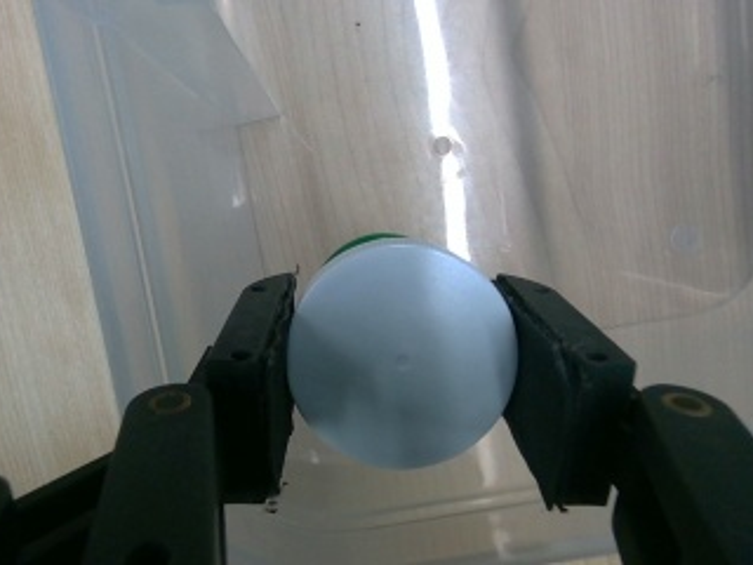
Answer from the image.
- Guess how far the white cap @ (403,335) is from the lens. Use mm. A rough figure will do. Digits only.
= 82
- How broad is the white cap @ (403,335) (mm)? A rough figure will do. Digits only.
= 37
